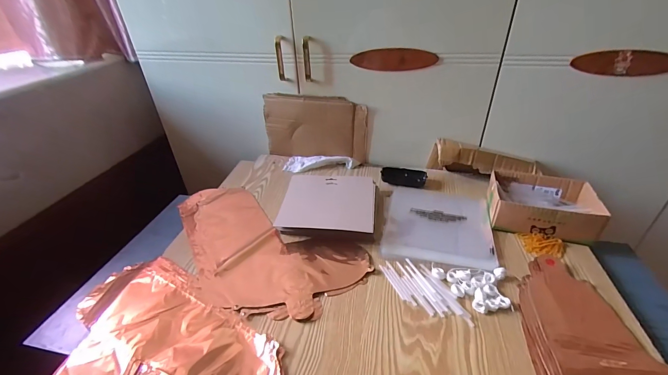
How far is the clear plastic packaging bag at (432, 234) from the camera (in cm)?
64.8
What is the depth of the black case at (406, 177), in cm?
77.3
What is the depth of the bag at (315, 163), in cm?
83.3
